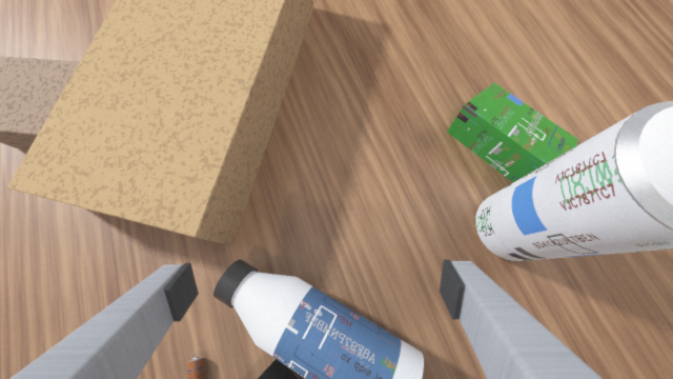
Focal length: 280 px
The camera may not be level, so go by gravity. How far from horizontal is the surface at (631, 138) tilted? 45°
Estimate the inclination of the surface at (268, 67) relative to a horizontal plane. 90°
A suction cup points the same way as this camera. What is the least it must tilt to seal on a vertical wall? 73°
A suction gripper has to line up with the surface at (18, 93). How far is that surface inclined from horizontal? 0°
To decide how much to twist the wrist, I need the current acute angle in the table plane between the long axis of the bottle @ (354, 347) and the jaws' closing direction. 30°
